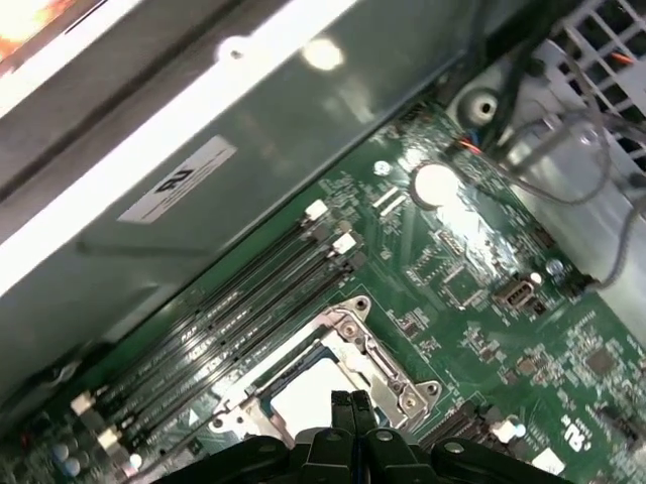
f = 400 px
Which of the point at column 247, row 315 and the point at column 126, row 296 is the camera farther from? -> point at column 247, row 315
Can you tell me which is farther away, the point at column 180, row 441 or the point at column 328, row 434? -> point at column 180, row 441
